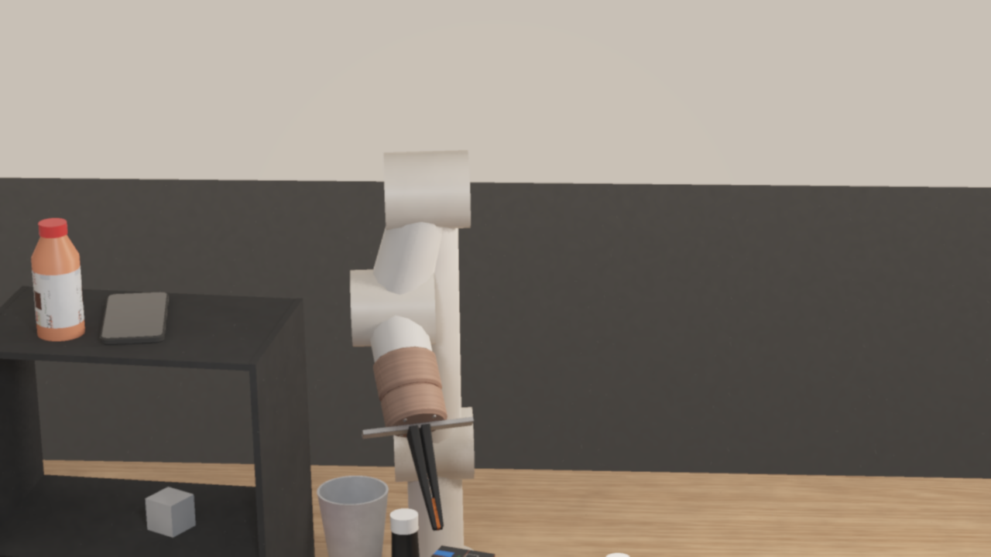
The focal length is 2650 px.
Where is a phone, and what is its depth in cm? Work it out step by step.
Position in the image: (135, 319)
Edges: (103, 318), (166, 318)
Span in pixels = 166 - 103 = 63 px
True span ~ 6.9 cm
Distance from the camera = focal length * true span / span in pixels = 2650 * 6.9 / 63 = 290.2 cm
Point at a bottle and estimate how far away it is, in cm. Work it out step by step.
Position in the image: (57, 284)
Edges: (52, 218), (61, 341)
Span in pixels = sqrt((61 - 52)**2 + (341 - 218)**2) = 123 px
True span ~ 13.5 cm
Distance from the camera = focal length * true span / span in pixels = 2650 * 13.5 / 123 = 290.9 cm
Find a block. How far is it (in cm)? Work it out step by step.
Position in the image: (170, 511)
Edges: (168, 487), (172, 537)
Span in pixels = sqrt((172 - 168)**2 + (537 - 487)**2) = 50 px
True span ~ 5.7 cm
Distance from the camera = focal length * true span / span in pixels = 2650 * 5.7 / 50 = 302.1 cm
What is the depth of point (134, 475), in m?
3.716
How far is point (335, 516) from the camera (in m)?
3.354
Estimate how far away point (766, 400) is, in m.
6.015
